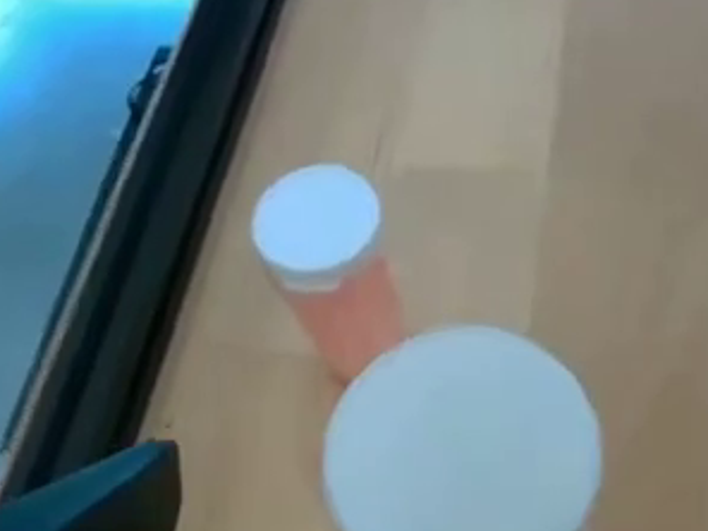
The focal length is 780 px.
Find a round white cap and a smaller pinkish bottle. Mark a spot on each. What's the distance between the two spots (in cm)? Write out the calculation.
Round white cap: at (462, 460), depth ≈ 12.3 cm
Smaller pinkish bottle: at (319, 206), depth ≈ 15.5 cm
Offset across the image ≈ 5.3 cm
Depth offset = 15.5 − 12.3 = 3.2 cm
Straight-line distance = √(offset across the image² + depth offset²) = √(5.3² + 3.2²) = 6.2 cm
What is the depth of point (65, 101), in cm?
149.3
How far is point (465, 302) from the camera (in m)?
0.211
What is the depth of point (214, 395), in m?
0.209
